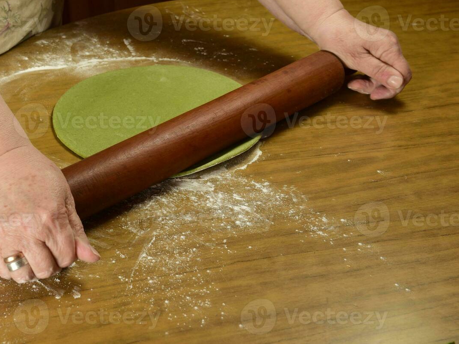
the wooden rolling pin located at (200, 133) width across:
0.06 m
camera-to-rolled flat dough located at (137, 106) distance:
1.08 m
